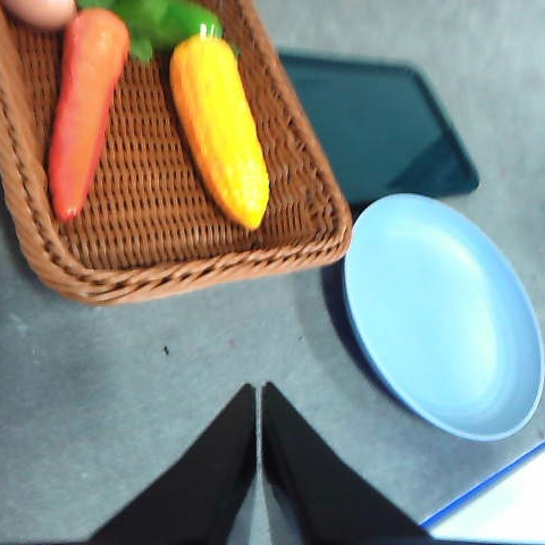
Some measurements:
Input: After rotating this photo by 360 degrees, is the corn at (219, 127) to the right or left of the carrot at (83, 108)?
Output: Right
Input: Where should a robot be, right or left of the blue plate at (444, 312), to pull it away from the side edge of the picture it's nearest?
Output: Left
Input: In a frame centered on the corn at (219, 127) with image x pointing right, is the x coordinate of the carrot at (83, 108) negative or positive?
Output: Negative
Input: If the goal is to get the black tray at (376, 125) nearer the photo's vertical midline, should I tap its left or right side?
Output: Right
